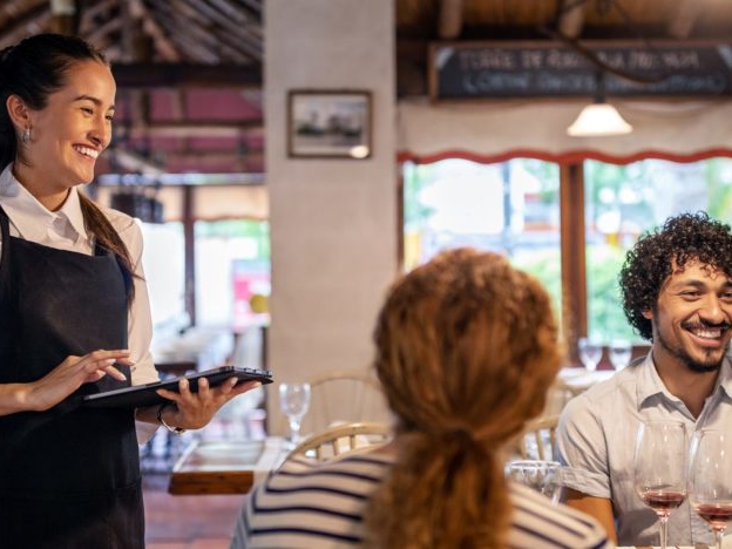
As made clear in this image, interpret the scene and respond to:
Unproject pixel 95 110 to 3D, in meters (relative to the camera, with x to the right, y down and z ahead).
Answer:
(-0.49, -0.30, 2.06)

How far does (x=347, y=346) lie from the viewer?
5.81m

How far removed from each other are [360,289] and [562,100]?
5.48 ft

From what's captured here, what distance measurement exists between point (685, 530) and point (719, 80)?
4578mm

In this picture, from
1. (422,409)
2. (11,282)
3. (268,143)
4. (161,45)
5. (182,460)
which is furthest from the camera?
(161,45)

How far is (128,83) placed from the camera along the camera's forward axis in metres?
7.08

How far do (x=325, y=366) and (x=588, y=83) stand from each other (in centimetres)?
224

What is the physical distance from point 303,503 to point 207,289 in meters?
13.6

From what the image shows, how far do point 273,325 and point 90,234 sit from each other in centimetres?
372

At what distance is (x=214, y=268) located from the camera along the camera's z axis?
1461cm

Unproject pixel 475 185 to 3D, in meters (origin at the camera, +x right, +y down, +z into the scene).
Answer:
(0.68, -0.55, 6.76)

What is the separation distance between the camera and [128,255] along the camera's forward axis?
7.13ft

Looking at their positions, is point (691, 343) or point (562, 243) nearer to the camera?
point (691, 343)

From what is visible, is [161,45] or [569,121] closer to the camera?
[569,121]

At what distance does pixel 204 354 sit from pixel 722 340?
704 centimetres

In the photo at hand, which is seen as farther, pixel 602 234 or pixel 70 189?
pixel 602 234

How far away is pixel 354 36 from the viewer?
5824 millimetres

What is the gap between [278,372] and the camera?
5.86m

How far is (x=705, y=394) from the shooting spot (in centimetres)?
234

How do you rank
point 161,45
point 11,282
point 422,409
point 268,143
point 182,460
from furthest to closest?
point 161,45 → point 268,143 → point 182,460 → point 11,282 → point 422,409

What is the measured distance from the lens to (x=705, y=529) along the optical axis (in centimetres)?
214

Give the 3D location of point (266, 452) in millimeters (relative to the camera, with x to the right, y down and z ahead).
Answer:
(-332, 598, 3750)

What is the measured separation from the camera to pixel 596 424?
226 cm
